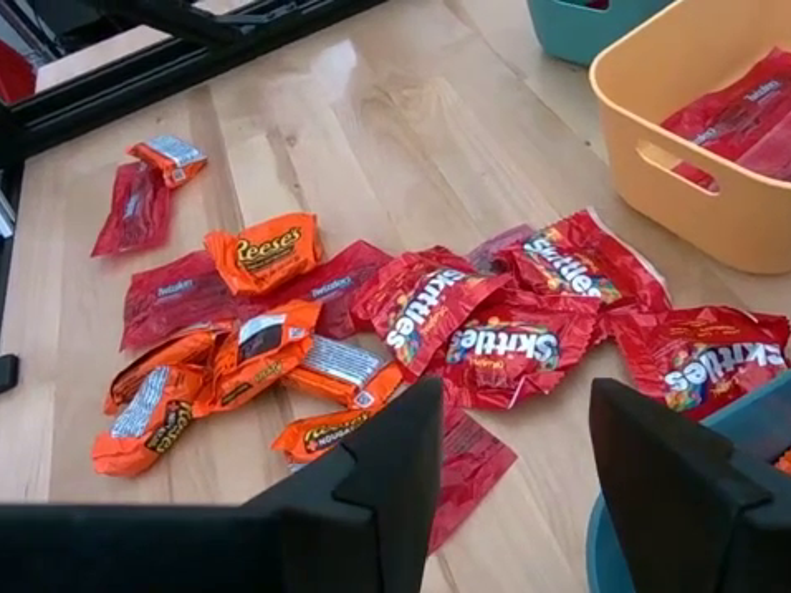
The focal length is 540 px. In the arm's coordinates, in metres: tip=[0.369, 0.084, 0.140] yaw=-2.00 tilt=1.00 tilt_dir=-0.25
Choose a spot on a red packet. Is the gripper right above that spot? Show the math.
Red packet: pixel (133, 231)
Spot straight below the gripper: (587, 541)
Error right in the picture ≈ -0.309 m
Error up in the picture ≈ 0.228 m
Picture right, in the arm's axes = (cos(yaw), sin(yaw)) = (cos(-2.00), sin(-2.00)) = (-0.416, -0.909)
Picture up, in the arm's axes = (-sin(yaw), cos(yaw)) = (0.909, -0.416)
Move = error right × picture right + error up × picture up = -0.309 × (-0.416, -0.909) + 0.228 × (0.909, -0.416) = (0.336, 0.186) m
Target = tip + move = (0.369, 0.084) + (0.336, 0.186) = (0.705, 0.270) m
Distance to move = √(0.336² + 0.186²) = 0.384 m
Lined up (within 0.02 m)? 0.384 ≥ 0.02, so no
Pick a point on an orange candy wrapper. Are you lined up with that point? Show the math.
Orange candy wrapper: pixel (265, 255)
Spot straight below the gripper: (587, 541)
Error right in the picture ≈ -0.177 m
Error up in the picture ≈ 0.171 m
Picture right, in the arm's axes = (cos(yaw), sin(yaw)) = (cos(-2.00), sin(-2.00)) = (-0.416, -0.909)
Picture up, in the arm's axes = (-sin(yaw), cos(yaw)) = (0.909, -0.416)
Move = error right × picture right + error up × picture up = -0.177 × (-0.416, -0.909) + 0.171 × (0.909, -0.416) = (0.229, 0.090) m
Target = tip + move = (0.369, 0.084) + (0.229, 0.090) = (0.598, 0.174) m
Distance to move = √(0.229² + 0.090²) = 0.246 m
Lined up (within 0.02 m)? 0.246 ≥ 0.02, so no
